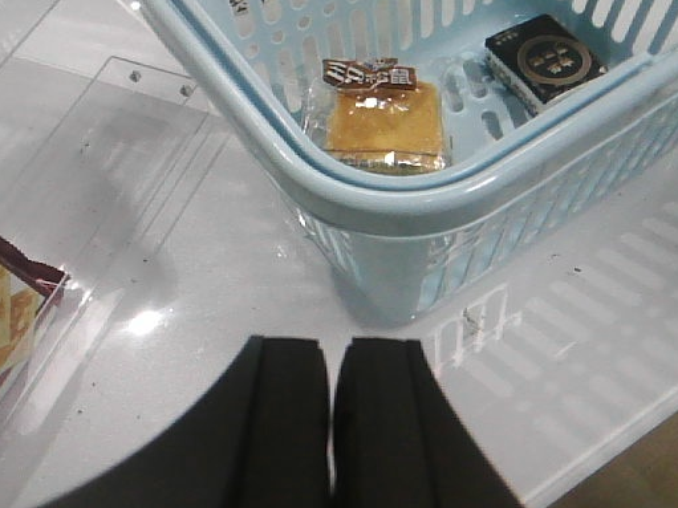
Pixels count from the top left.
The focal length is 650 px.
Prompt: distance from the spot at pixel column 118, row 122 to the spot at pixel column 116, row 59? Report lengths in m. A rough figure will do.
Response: About 0.07m, straight-line.

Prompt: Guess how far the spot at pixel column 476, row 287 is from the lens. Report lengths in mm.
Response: The depth is 405mm.

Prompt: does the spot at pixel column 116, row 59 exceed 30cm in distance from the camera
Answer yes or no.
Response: yes

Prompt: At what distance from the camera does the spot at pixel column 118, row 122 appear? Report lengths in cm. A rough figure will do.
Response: 50cm or so.

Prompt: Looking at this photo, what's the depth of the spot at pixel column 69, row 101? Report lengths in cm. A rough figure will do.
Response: Looks like 51cm.

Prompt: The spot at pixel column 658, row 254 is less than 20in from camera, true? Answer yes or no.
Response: yes

